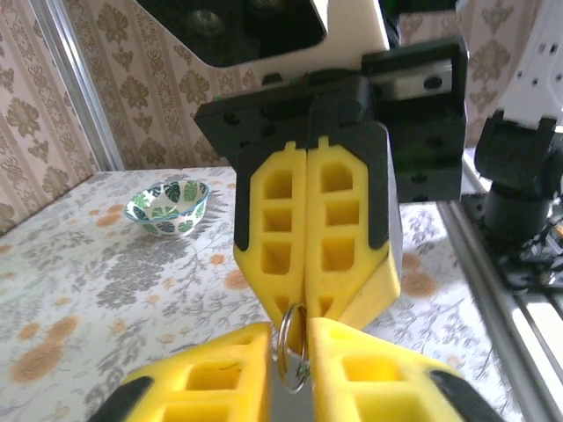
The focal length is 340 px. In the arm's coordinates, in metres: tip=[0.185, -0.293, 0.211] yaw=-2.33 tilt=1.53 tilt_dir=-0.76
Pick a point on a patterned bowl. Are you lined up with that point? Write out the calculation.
Patterned bowl: pixel (172, 220)
Going straight down, the gripper lands at: (291, 336)
Offset right in the picture ≈ -0.175 m
Offset up in the picture ≈ 0.337 m
Picture right, in the arm's axes = (cos(yaw), sin(yaw)) = (cos(-2.33), sin(-2.33)) = (-0.688, -0.725)
Picture up, in the arm's axes = (-sin(yaw), cos(yaw)) = (0.725, -0.688)
Move = offset right × picture right + offset up × picture up = -0.175 × (-0.688, -0.725) + 0.337 × (0.725, -0.688) = (0.365, -0.105) m
New position = tip + move = (0.185, -0.293) + (0.365, -0.105) = (0.550, -0.398) m
Length of the move = √(0.365² + (-0.105)²) = 0.380 m
Lined up (within 0.02 m)? 0.380 ≥ 0.02, so no
